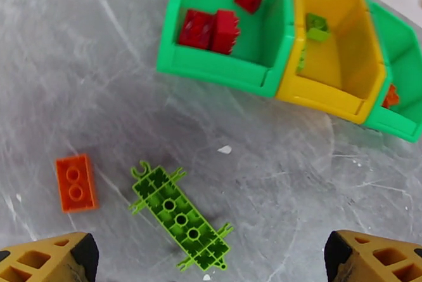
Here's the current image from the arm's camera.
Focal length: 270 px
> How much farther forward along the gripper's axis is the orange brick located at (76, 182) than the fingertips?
roughly 98 millimetres
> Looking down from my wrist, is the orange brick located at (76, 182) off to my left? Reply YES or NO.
YES
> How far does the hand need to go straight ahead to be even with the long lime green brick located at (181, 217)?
roughly 95 millimetres
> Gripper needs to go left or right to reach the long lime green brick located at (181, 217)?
left
